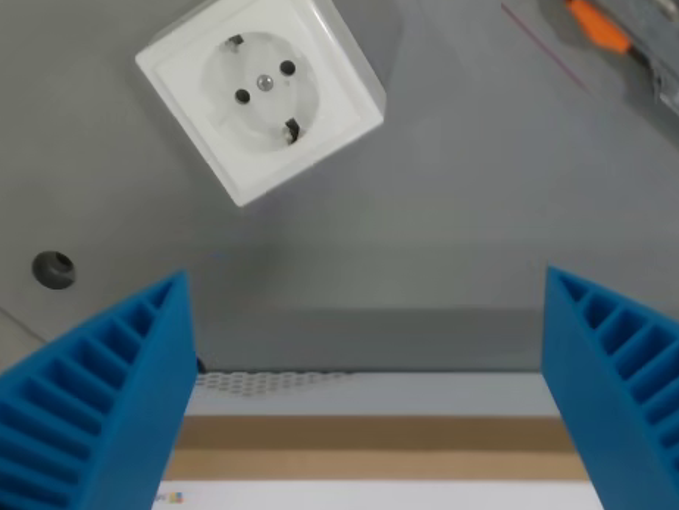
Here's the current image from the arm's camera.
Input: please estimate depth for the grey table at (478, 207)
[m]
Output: About 0.364 m.
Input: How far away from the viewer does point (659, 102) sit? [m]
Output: About 0.343 m.
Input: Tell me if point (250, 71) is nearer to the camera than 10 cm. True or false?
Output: False
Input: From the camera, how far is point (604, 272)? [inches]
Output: 14.7 in or so.
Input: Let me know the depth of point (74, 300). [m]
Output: 0.388 m.
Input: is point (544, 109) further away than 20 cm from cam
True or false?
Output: True
